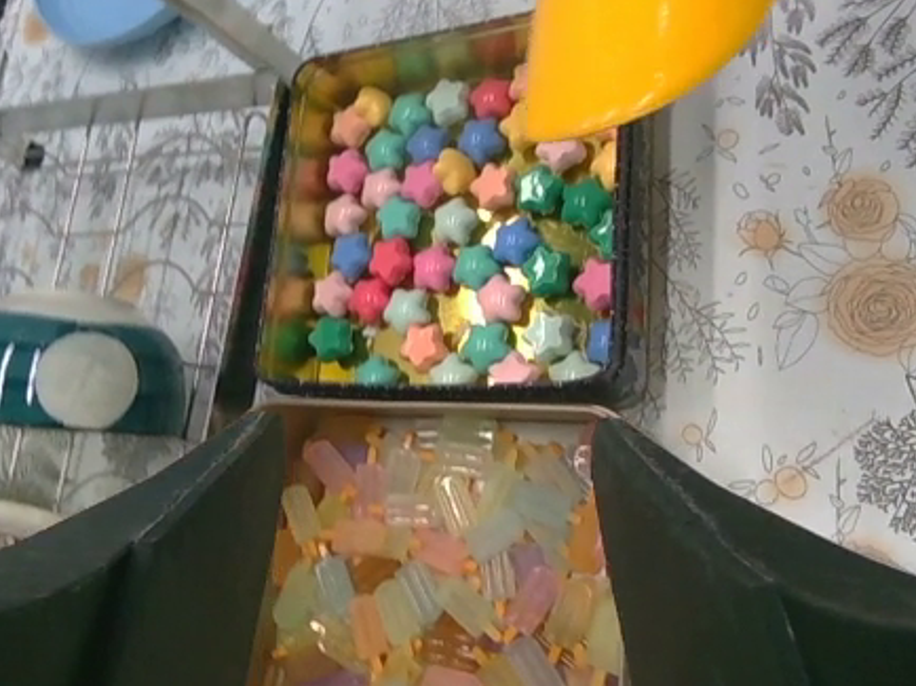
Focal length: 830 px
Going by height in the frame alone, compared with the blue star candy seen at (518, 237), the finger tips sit lower.
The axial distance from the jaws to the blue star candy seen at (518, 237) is 19.6 cm.
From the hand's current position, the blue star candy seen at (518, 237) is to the right.
